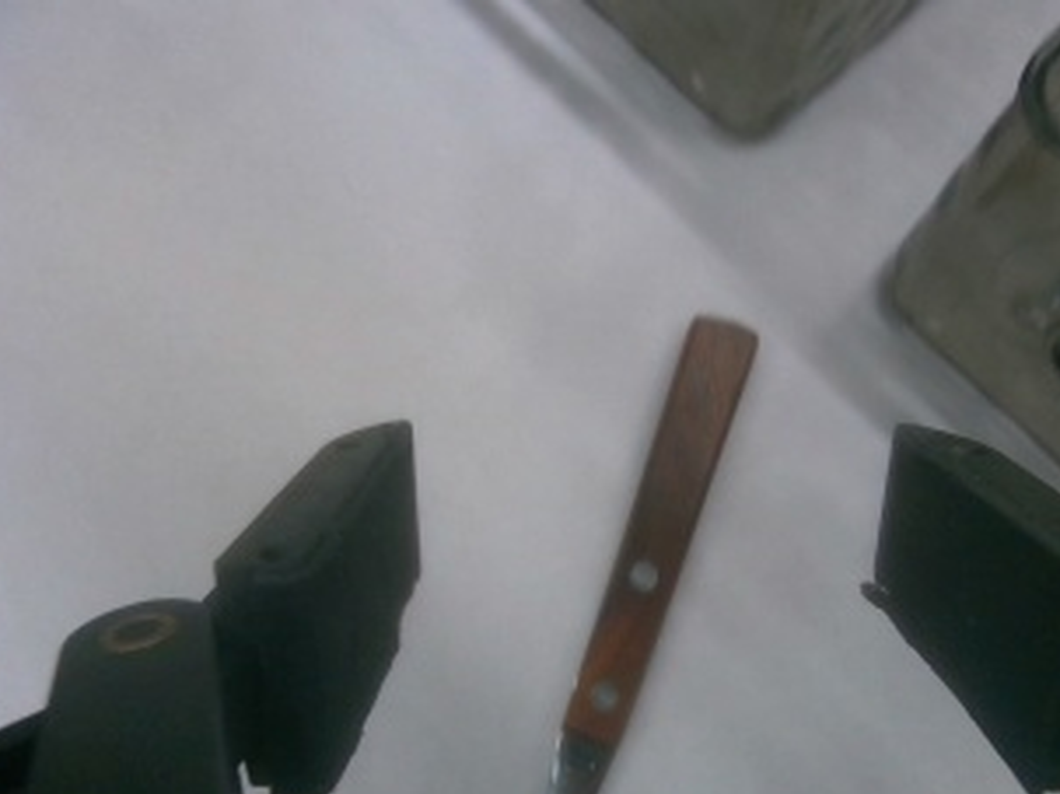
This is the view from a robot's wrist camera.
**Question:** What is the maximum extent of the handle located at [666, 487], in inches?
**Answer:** 3.9 in

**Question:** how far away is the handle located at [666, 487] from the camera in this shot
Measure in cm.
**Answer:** 17.3 cm

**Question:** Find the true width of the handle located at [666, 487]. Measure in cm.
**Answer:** 1.3 cm

